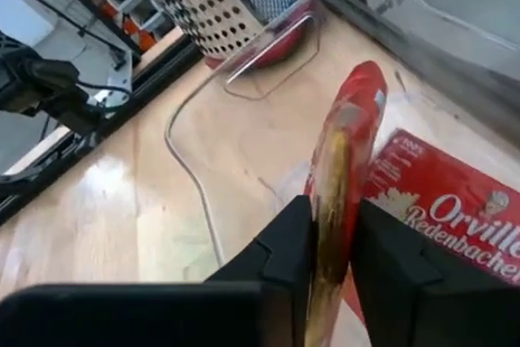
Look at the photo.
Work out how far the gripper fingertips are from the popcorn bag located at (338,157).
0.027m
